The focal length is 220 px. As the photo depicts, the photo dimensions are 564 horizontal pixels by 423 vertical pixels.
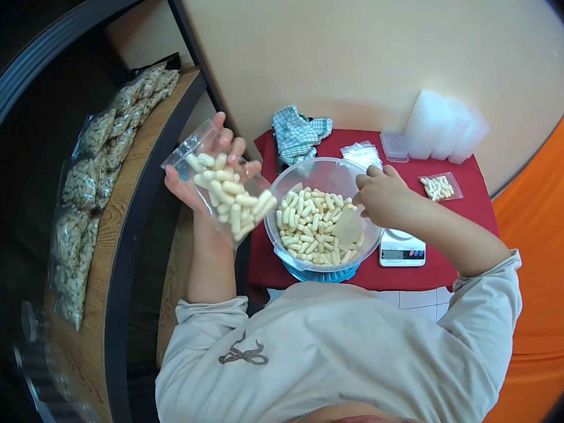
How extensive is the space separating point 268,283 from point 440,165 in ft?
2.183

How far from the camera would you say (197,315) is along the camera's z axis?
0.307 m

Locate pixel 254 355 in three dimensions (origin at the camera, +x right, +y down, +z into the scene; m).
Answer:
(-0.032, 0.167, 0.209)

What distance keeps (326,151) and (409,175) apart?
0.883 ft

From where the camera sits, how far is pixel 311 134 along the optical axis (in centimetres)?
60.5

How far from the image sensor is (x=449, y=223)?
21.8 centimetres

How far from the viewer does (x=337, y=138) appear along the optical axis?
64.9 centimetres

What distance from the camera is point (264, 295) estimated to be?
0.580m

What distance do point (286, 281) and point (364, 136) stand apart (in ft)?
1.658

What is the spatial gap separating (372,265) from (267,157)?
436 mm

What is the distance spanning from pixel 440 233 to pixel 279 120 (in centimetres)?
56.4

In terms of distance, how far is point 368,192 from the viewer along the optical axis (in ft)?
0.978

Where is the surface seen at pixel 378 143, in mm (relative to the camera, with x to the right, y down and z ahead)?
(310, -217, 622)

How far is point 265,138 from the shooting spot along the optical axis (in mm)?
695

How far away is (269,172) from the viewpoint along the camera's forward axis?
63.2cm

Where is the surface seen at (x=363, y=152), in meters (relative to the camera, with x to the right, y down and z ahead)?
(0.242, -0.175, 0.591)

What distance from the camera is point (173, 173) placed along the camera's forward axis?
0.721 feet

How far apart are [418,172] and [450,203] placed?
0.479 feet
